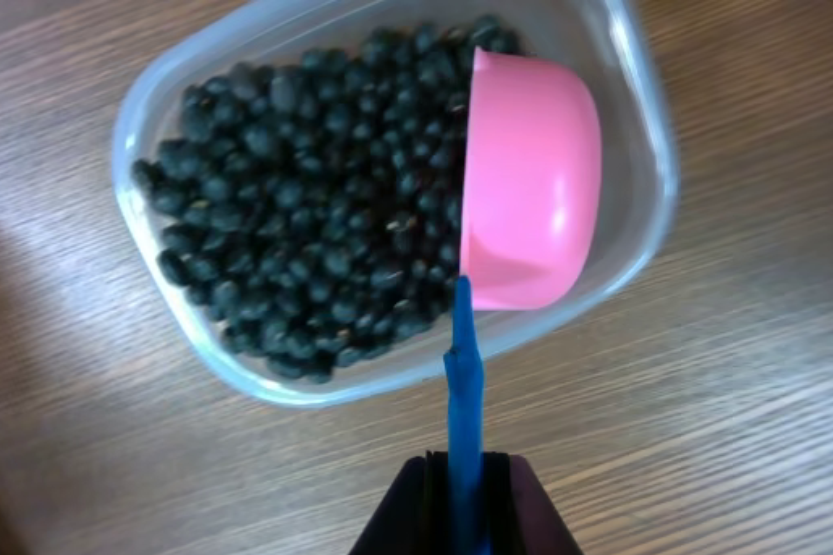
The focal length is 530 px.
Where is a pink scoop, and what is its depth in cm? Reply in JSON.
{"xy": [532, 131], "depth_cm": 12.7}
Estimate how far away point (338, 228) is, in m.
0.170
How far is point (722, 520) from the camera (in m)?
0.265
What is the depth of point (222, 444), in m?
0.246
